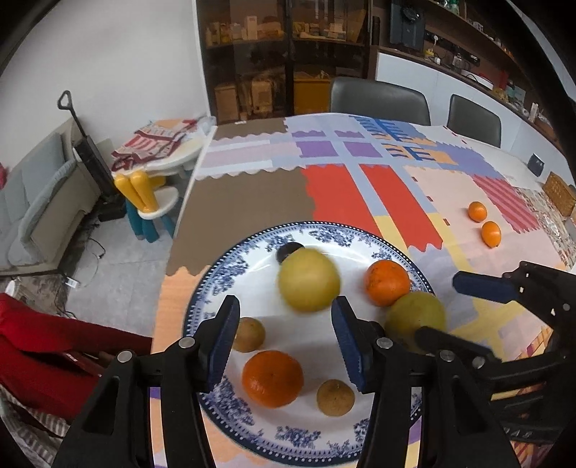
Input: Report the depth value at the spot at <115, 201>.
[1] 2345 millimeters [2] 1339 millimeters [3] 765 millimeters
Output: [2] 1339 millimeters
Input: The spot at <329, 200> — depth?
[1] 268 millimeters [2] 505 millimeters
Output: [1] 268 millimeters
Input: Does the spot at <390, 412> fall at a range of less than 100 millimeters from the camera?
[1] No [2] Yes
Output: [2] Yes
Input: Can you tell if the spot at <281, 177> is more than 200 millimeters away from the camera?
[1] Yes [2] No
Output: [1] Yes
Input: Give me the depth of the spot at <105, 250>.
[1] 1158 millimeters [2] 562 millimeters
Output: [1] 1158 millimeters
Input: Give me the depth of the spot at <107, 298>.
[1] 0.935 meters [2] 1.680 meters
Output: [1] 0.935 meters
